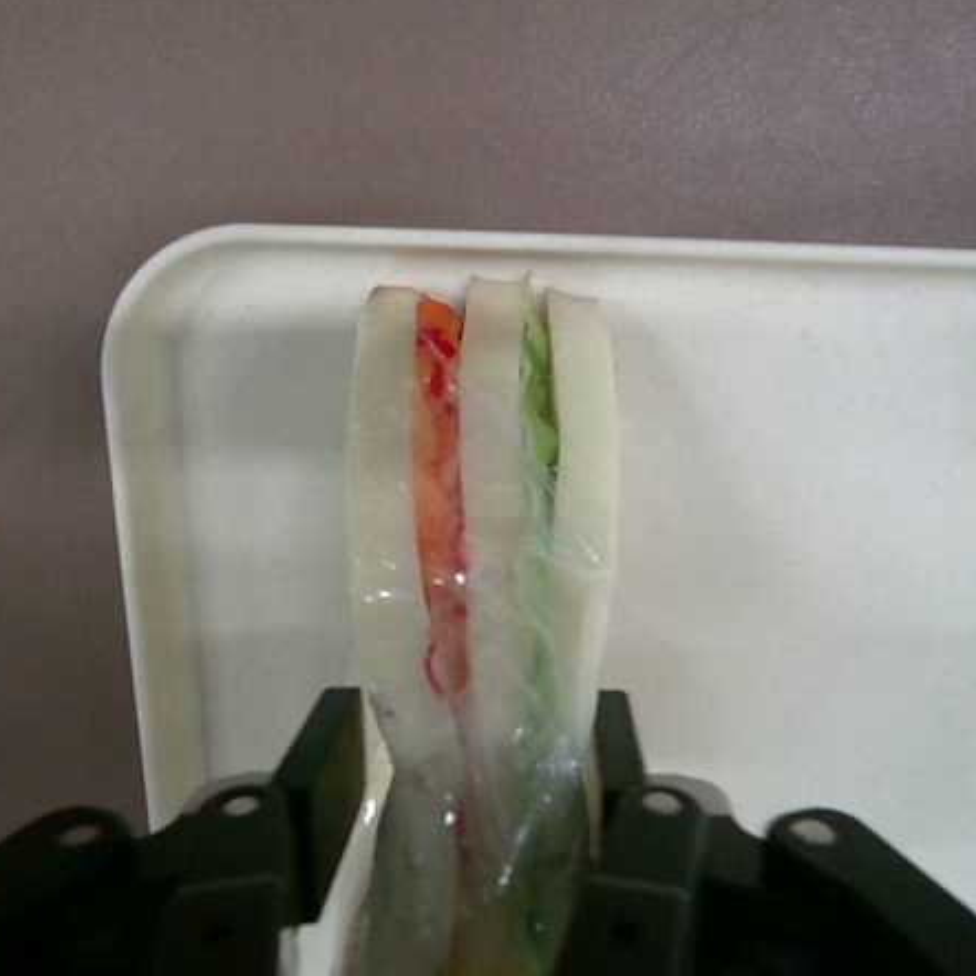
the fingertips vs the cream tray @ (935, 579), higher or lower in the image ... lower
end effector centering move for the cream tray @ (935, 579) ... 0.102m right, 0.019m up
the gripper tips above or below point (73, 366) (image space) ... below
